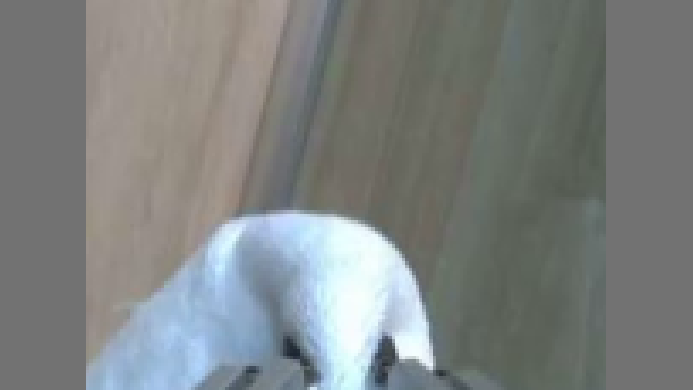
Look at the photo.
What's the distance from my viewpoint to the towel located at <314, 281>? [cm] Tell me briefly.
Roughly 17.9 cm from the viewpoint.
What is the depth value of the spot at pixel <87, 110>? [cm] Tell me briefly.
47.3 cm from the camera.
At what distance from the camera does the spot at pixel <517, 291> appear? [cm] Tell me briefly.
That's 60.1 cm.
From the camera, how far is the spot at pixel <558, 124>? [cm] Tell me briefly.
It's about 59.0 cm away.
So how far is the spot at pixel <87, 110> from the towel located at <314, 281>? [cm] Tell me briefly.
Just about 35.1 cm.
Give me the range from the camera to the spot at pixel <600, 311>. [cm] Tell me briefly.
Roughly 57.8 cm from the viewpoint.
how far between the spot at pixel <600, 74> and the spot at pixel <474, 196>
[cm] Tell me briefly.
Approximately 13.3 cm.
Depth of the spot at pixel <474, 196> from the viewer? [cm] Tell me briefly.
I'd estimate 61.5 cm.
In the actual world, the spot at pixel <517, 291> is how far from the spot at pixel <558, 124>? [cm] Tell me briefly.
Best guess: 11.5 cm.
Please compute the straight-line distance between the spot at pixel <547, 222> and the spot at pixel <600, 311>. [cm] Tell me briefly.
About 6.9 cm.
